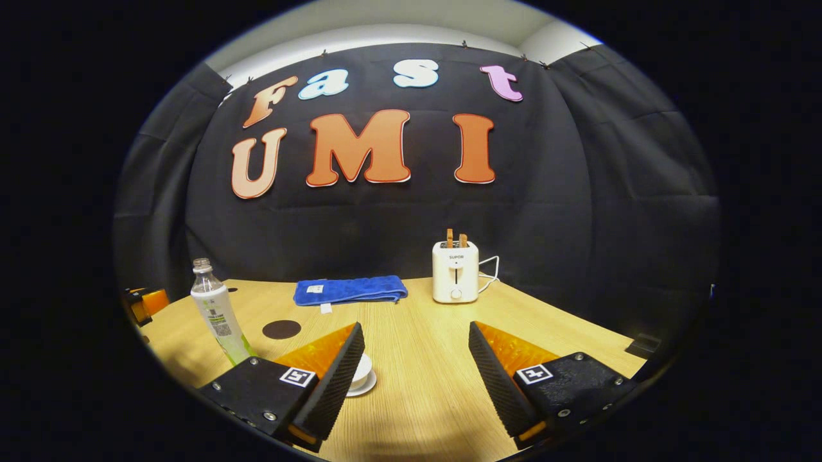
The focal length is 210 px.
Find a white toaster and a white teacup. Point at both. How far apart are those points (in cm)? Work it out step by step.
White toaster: at (454, 260), depth ≈ 49.9 cm
White teacup: at (363, 367), depth ≈ 19.0 cm
Gap in the image plane ≈ 19.6 cm
Depth gap = 49.9 - 19.0 = 30.9 cm
Total distance = √(gap in the image plane² + depth gap²) = √(19.6² + 30.9²) = 36.6 cm
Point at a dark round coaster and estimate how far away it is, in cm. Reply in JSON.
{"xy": [280, 329], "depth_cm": 33.3}
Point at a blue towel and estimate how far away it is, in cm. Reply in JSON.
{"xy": [367, 289], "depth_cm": 56.9}
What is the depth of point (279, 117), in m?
0.54
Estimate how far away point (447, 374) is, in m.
0.23
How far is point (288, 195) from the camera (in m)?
0.61
